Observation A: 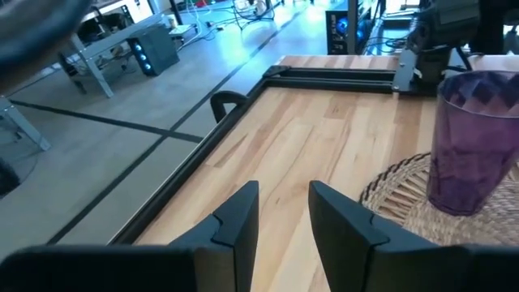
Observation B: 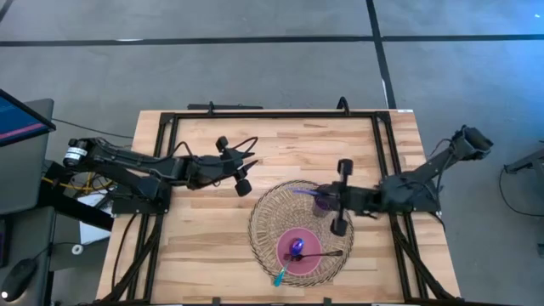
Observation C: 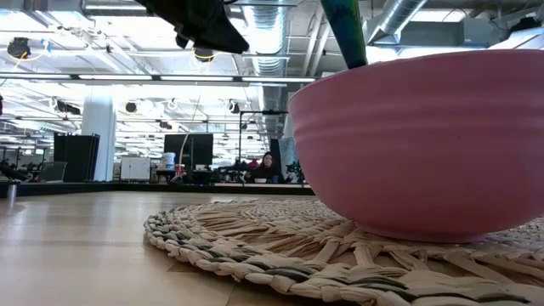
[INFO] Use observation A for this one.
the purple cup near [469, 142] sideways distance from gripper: Right by 198 mm
